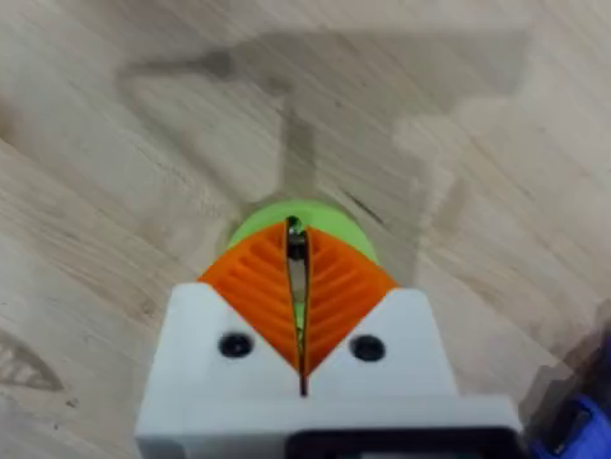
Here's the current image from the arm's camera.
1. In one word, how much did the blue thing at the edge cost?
Unknown
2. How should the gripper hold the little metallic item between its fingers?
Gently but firmly, keeping it upright.
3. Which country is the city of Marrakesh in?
Marrakesh is in Morocco.
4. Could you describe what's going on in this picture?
A white gripper with ribbed orange fingers reaches over a pale wooden surface, with a small metallic item between its fingers and a round lime-green object beneath them. Shadows fall across the wood, and something blue and black sits at the lower right edge.
5. For the log: distance between the point at pixel (607, 390) and the lime-green disc at pixel (325, 217)? Use mm. A rough figure will do.
Approx. 196 millimeters
